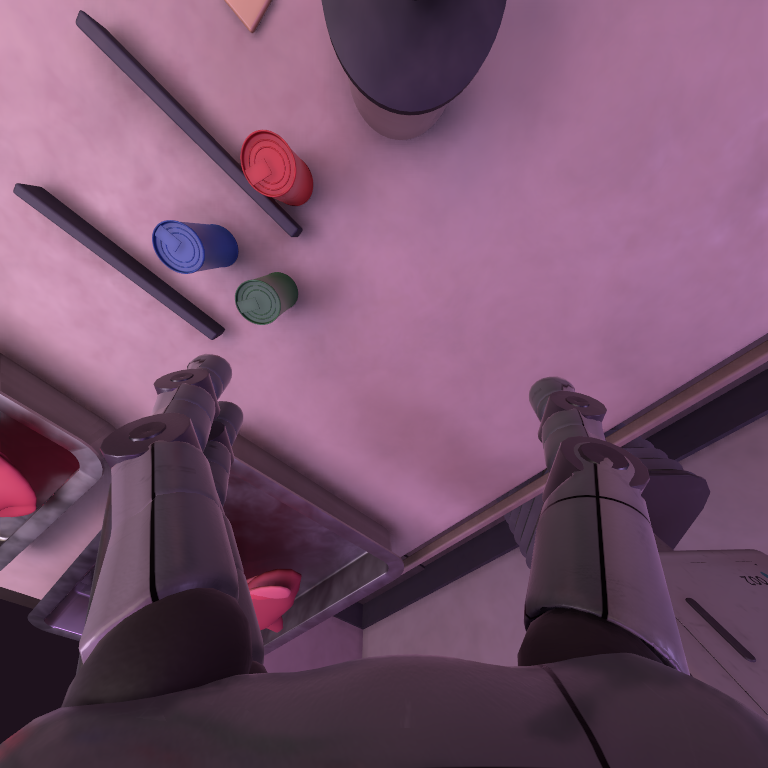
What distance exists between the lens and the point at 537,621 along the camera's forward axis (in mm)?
48

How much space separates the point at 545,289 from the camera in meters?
0.427

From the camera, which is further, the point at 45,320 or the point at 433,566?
the point at 433,566

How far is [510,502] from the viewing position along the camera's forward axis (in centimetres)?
61.5

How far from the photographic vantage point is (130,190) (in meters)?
0.357

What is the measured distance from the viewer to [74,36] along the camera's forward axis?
0.295 m

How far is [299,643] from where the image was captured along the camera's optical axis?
1865 mm

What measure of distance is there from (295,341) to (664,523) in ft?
2.937

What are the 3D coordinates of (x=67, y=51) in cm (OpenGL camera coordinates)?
(-33.9, 35.6, -30.0)

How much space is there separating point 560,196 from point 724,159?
0.675 ft

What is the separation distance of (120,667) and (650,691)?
0.056 m

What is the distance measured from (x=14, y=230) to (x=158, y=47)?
30.4 cm

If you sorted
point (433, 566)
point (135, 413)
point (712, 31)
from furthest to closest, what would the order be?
point (433, 566)
point (135, 413)
point (712, 31)

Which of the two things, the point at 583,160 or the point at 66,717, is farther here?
the point at 583,160

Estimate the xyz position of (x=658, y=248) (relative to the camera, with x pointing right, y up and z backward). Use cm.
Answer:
(39.7, 19.6, -40.5)

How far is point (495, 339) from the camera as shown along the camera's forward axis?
0.461 meters

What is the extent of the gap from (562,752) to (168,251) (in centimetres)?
42.5

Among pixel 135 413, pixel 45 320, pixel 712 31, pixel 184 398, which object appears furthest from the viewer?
pixel 135 413

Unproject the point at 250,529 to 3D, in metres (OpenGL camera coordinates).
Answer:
(-0.311, -0.339, -0.652)

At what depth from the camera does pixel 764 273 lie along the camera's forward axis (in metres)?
0.425

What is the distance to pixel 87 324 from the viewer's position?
432 mm

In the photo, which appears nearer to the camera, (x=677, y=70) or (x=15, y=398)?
(x=677, y=70)

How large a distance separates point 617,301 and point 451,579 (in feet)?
7.039
